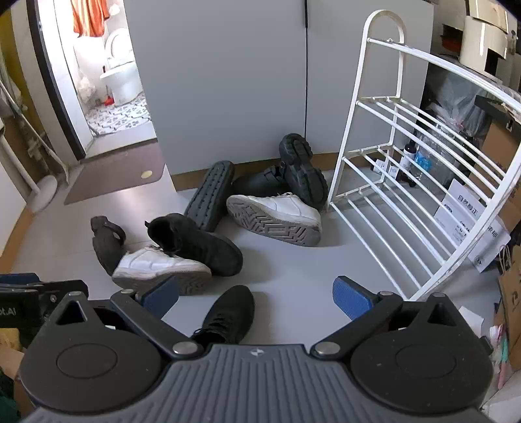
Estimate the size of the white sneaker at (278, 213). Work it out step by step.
Physical size ≈ 28.2 cm
Edges: (227, 199), (321, 226)
Apparent size = sqrt((321 - 227)^2 + (226 - 199)^2) = 98 px
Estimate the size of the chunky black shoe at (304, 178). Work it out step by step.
Physical size ≈ 25.9 cm
Edges: (285, 136), (319, 210)
Apparent size = sqrt((319 - 285)^2 + (210 - 136)^2) = 81 px
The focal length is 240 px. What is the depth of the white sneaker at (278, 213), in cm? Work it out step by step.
Depth = focal length * physical size / apparent size = 240 * 28.2 / 98 = 69.1 cm
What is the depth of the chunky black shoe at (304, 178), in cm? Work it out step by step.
Depth = focal length * physical size / apparent size = 240 * 25.9 / 81 = 76.7 cm
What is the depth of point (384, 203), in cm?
79.0
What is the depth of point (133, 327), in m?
0.067
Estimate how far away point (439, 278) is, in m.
0.396
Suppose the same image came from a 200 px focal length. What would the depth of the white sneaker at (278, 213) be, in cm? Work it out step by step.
Depth = focal length * physical size / apparent size = 200 * 28.2 / 98 = 57.6 cm
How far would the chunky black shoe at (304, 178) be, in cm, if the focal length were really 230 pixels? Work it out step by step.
Depth = focal length * physical size / apparent size = 230 * 25.9 / 81 = 73.5 cm
